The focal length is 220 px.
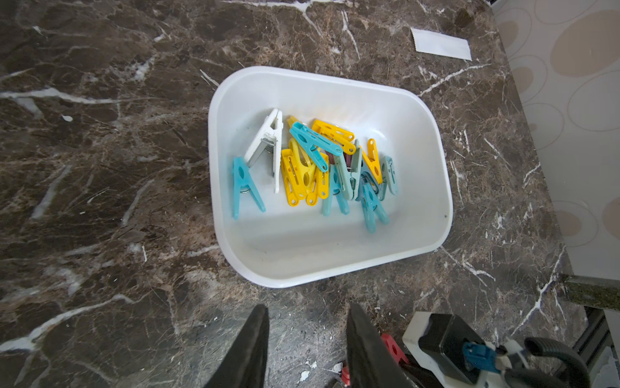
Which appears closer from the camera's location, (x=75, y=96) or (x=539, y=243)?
(x=75, y=96)

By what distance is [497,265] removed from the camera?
1.185ft

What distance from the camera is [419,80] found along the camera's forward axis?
353 millimetres

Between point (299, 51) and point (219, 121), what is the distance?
16.7cm

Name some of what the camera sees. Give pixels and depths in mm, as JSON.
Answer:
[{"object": "storage box", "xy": [214, 111], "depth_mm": 156}]

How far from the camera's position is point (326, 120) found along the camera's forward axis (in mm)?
262

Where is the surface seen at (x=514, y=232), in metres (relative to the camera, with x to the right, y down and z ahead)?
(0.379, 0.066, 0.393)

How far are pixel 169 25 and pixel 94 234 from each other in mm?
195

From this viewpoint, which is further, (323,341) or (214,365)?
(323,341)

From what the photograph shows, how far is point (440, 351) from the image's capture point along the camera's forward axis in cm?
15.1

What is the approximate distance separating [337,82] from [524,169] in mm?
481

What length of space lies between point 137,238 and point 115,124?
93 millimetres

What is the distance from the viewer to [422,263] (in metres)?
0.297

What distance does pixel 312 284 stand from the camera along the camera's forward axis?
0.764 ft

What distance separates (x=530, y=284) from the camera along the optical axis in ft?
1.278

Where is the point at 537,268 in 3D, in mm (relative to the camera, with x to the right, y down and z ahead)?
(434, 130, 405)

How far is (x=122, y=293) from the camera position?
0.171 m
